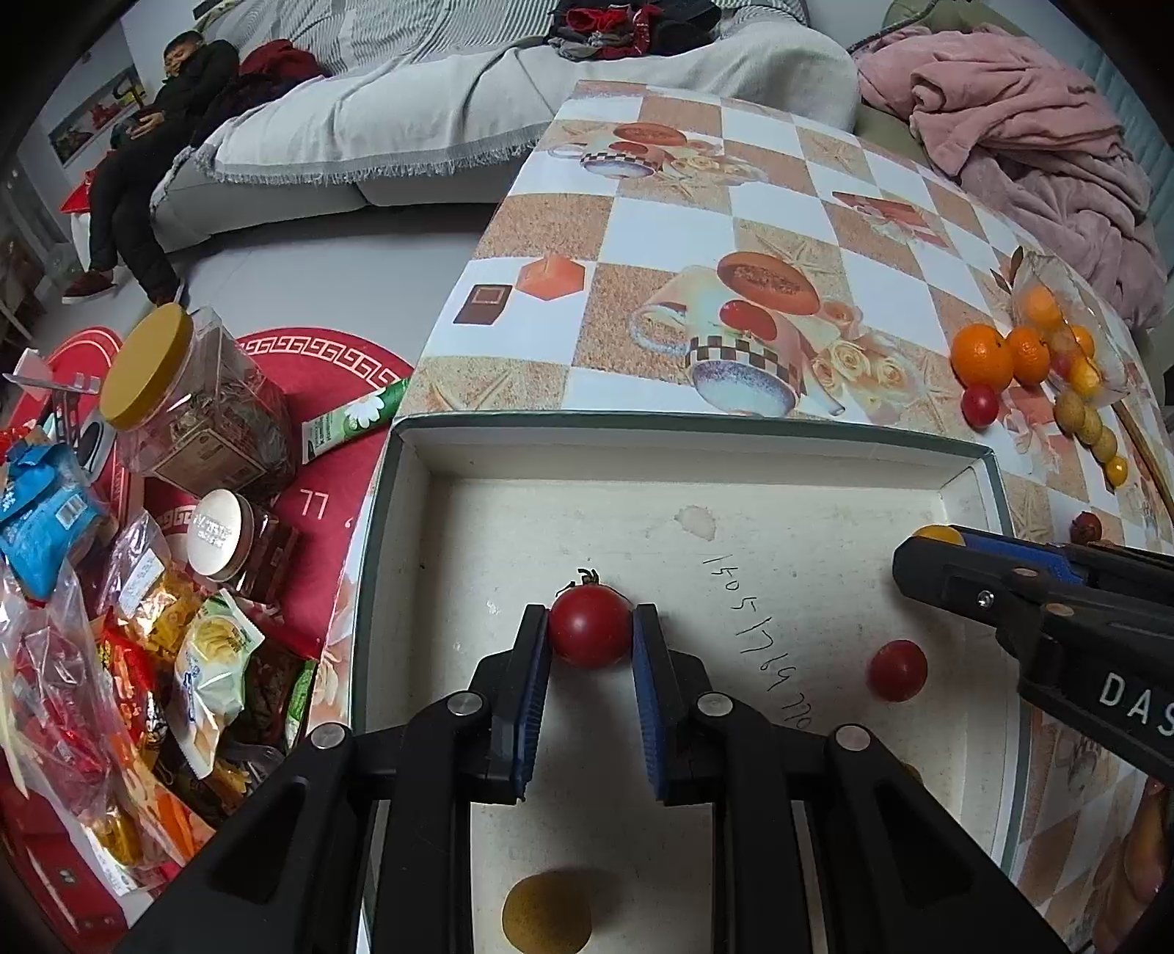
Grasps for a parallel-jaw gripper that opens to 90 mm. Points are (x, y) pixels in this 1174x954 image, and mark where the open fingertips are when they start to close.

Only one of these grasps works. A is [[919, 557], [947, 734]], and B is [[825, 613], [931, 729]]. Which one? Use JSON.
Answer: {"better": "B", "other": "misses"}

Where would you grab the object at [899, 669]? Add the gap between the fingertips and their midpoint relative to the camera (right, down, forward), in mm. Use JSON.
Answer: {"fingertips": [[883, 734], [886, 608]], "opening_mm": 43, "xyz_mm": [97, 56, 118]}

